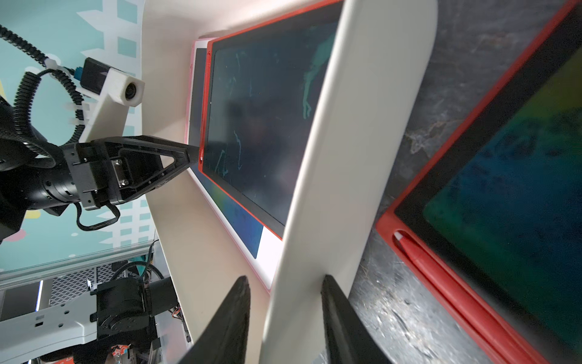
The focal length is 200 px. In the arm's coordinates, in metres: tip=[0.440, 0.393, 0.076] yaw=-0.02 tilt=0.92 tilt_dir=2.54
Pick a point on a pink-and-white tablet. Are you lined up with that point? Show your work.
Pink-and-white tablet: pixel (234, 220)
Going straight down, the gripper lands at: (354, 259)
Gap right in the picture: about -0.141 m
Gap up in the picture: about 0.002 m
Picture right, in the arm's axes = (cos(yaw), sin(yaw)) = (cos(-0.02), sin(-0.02)) = (1.000, -0.020)
Picture up, in the arm's axes = (-sin(yaw), cos(yaw)) = (0.020, 1.000)
Move = gap right * picture right + gap up * picture up = -0.141 * (1.000, -0.020) + 0.002 * (0.020, 1.000) = (-0.141, 0.005) m
New position = tip + move = (0.440, 0.393) + (-0.141, 0.005) = (0.299, 0.398) m
Length of the move = sqrt((-0.141)^2 + 0.005^2) = 0.141 m
Lined up (within 0.02 m)? 0.141 >= 0.02, so no
